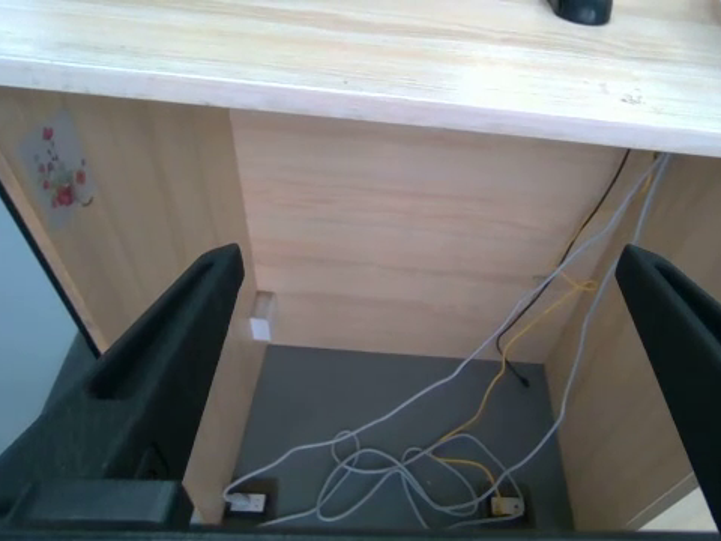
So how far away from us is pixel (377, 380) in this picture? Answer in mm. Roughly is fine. 1246 millimetres.
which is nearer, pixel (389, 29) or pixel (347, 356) Pixel (389, 29).
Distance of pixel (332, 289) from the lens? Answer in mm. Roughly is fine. 1136 millimetres.
